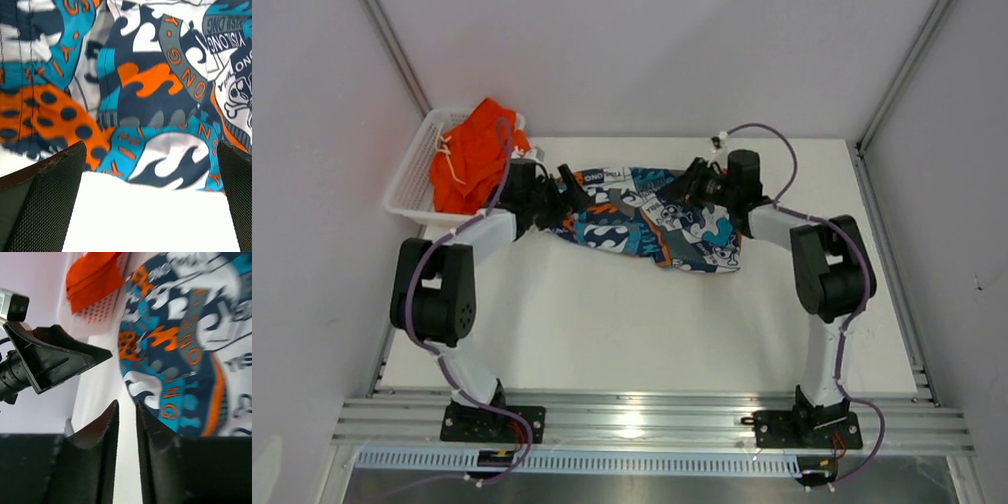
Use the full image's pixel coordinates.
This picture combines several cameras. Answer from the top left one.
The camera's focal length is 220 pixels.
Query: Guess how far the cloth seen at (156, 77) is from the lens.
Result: That's 23.3 cm.
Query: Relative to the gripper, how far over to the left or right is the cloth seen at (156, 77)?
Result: Estimate: 0.6 cm to the right.
